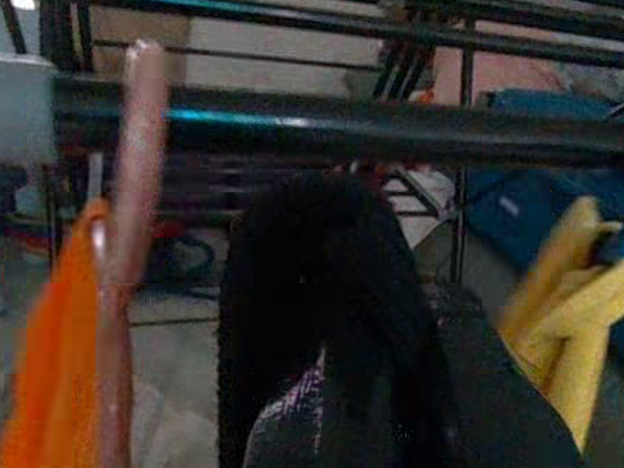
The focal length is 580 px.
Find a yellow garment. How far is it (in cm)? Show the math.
Position in the image: (555, 323)
Opposite edges: (513, 296), (608, 333)
Apparent size = √((608 - 513)² + (333 - 296)²) = 102 px
Real size ≈ 4.2 cm
Distance = focal length × real size / apparent size = 580 × 4.2 / 102 = 23.9 cm
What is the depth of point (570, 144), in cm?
17.6
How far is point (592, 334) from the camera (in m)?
0.220
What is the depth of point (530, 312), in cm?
23.8
